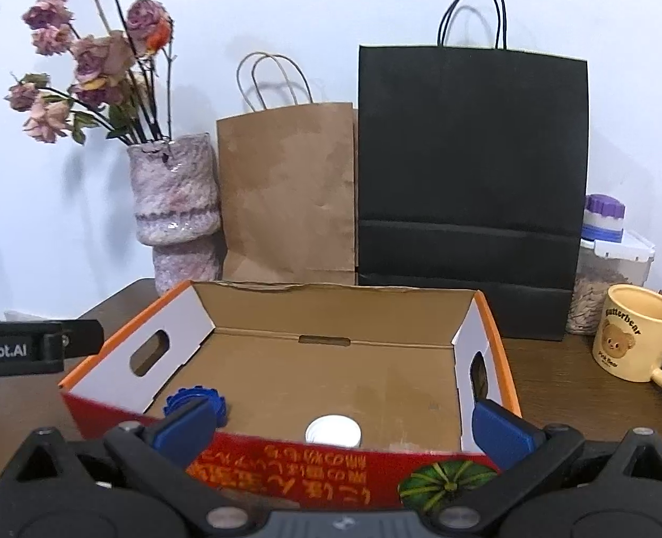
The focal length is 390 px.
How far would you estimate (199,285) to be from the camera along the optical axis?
0.46 meters

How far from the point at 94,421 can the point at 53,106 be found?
44.1 centimetres

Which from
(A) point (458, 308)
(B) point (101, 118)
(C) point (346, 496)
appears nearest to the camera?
(C) point (346, 496)

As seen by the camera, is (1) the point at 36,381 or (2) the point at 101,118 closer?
(1) the point at 36,381

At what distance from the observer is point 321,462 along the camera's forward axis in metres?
0.21

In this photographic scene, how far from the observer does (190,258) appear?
56.6 cm

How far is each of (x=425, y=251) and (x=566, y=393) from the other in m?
0.22

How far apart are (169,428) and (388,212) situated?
1.247 ft

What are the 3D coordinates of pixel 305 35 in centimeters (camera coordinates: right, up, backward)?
(-4.0, 34.2, -50.2)

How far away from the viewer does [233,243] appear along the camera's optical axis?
58.8cm

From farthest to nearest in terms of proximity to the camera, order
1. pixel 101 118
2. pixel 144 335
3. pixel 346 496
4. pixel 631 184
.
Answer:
pixel 101 118
pixel 631 184
pixel 144 335
pixel 346 496

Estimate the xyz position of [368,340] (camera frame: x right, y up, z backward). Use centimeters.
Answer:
(4.3, -8.0, -44.0)

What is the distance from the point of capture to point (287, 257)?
538 mm

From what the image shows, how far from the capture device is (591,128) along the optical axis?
434mm

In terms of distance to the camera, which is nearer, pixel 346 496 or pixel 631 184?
pixel 346 496

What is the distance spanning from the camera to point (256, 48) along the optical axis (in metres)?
0.53

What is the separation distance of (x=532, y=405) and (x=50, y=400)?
512mm

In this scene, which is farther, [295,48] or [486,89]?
[295,48]

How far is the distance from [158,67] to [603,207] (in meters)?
0.70

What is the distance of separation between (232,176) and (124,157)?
285 mm

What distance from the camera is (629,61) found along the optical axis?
37.7 cm

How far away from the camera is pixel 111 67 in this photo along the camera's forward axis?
387mm

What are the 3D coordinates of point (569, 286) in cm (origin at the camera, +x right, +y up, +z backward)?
(27.7, -1.4, -39.9)
